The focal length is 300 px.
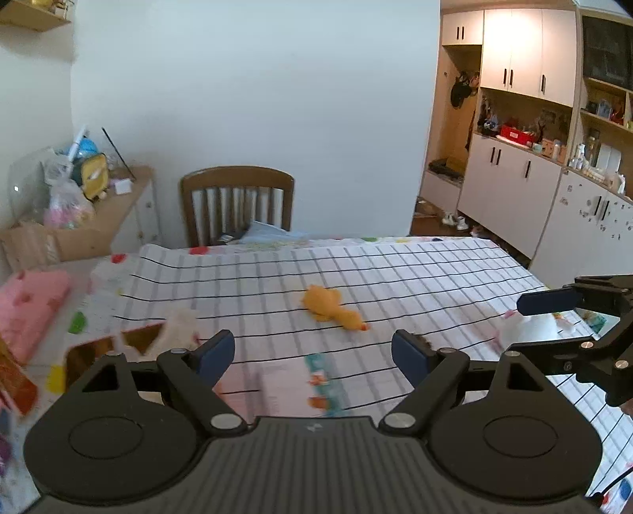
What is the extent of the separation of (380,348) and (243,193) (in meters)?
0.937

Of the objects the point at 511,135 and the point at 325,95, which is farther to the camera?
the point at 511,135

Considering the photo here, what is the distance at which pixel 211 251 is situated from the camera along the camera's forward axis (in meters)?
0.605

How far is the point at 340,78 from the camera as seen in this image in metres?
1.080

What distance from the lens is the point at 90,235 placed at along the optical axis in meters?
0.534

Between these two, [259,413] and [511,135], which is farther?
[511,135]

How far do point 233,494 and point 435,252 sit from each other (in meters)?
0.714

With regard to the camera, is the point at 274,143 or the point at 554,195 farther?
the point at 554,195

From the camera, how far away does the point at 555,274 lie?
1.691 metres

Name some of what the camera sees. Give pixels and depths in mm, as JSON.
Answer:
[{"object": "toy", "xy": [330, 307], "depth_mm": 454}, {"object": "counter", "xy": [125, 204], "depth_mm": 760}]

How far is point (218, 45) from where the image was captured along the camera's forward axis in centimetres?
86.8

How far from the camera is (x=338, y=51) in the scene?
1009mm

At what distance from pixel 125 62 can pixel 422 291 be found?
4.181 ft

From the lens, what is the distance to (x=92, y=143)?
0.837m

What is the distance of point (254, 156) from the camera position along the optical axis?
1.165m

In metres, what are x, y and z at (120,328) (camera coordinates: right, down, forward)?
(-0.303, 0.102, 0.387)

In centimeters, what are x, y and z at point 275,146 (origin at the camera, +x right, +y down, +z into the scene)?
(-15.9, -49.1, 116.7)

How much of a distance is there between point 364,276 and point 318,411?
1.047ft
